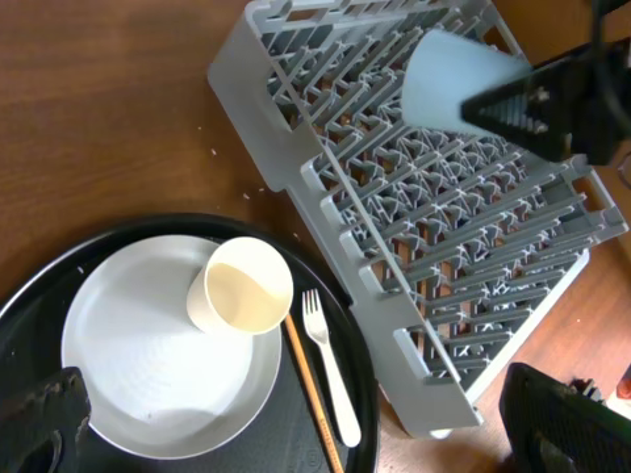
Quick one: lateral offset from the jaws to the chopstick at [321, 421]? Right 23mm.
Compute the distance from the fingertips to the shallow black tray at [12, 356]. 315mm.
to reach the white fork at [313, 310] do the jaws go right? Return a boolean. True
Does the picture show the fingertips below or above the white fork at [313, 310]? Below.
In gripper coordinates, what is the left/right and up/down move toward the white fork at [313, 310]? Right 16mm and down 194mm.
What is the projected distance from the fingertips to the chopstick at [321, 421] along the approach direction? 224mm.
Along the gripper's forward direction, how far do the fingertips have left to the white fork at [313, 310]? 298mm.
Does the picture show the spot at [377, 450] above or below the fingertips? Below.
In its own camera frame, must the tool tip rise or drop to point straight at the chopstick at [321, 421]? Down.
